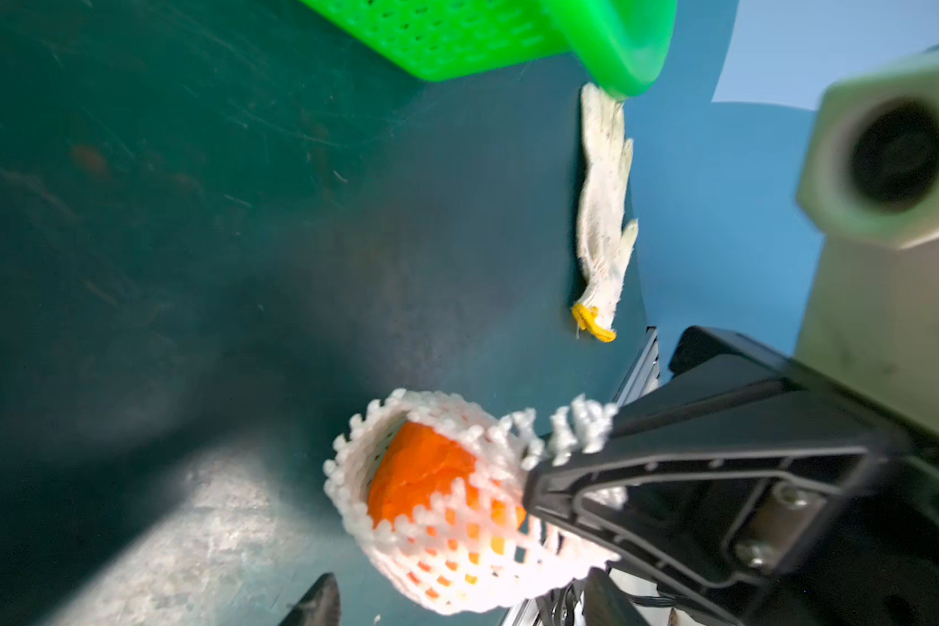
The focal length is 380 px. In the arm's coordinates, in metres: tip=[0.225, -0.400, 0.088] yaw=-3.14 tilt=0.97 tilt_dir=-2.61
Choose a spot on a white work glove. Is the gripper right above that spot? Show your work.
White work glove: pixel (606, 240)
Spot straight below the gripper: (390, 534)
Error right in the image ≈ 0.269 m
Error up in the image ≈ 0.138 m
Image right, in the arm's axes = (cos(yaw), sin(yaw)) = (cos(-3.14), sin(-3.14)) = (-1.000, -0.002)
Image up, in the arm's axes = (-sin(yaw), cos(yaw)) = (0.002, -1.000)
Move = error right × image right + error up × image up = 0.269 × (-1.000, -0.002) + 0.138 × (0.002, -1.000) = (-0.269, -0.139) m
Goal = tip + move = (0.225, -0.400) + (-0.269, -0.139) = (-0.044, -0.539) m
Length of the move = √((-0.269)² + (-0.139)²) = 0.303 m
Lined up (within 0.02 m)? 0.303 ≥ 0.02, so no
